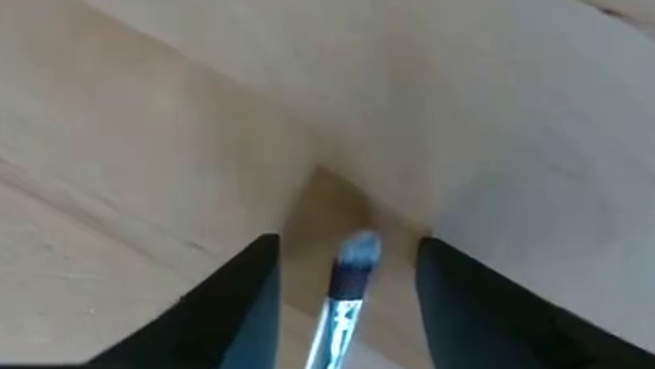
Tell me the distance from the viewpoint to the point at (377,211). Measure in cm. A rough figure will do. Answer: 10 centimetres
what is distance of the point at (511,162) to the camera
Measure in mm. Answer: 100 millimetres
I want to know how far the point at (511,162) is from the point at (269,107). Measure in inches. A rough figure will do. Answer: 2 inches
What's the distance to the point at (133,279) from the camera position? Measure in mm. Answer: 112 millimetres
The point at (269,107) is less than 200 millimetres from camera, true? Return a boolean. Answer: true
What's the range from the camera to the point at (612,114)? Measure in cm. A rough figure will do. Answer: 10 centimetres
